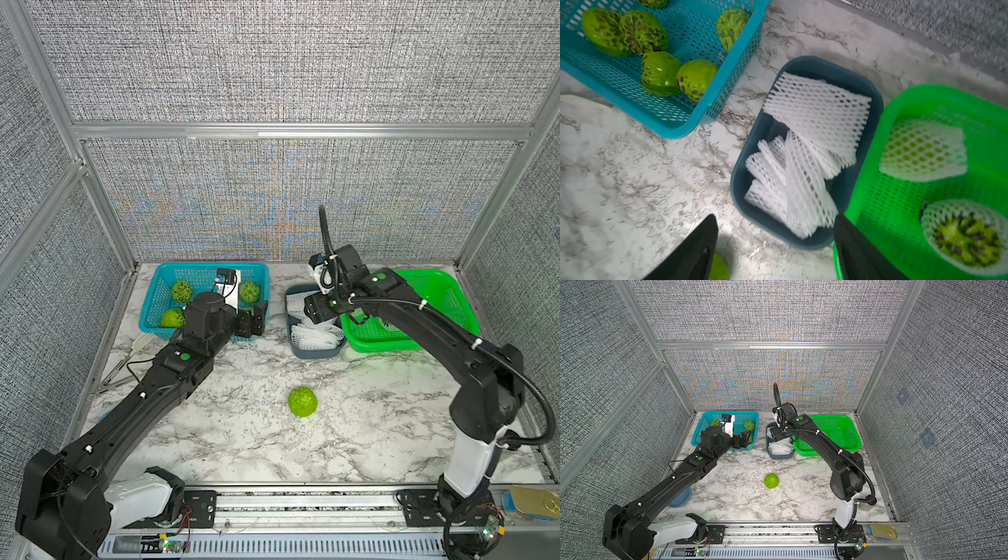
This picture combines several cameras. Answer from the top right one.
[request] Quick one: depth of the green basket at 882,194? No need to be exact.
[reply] It's roughly 265 millimeters from the lens.
[request] Please report the left/right offset of the green basket at 882,194 from the gripper. No need to be exact.
[reply] Roughly 174 millimeters to the right.
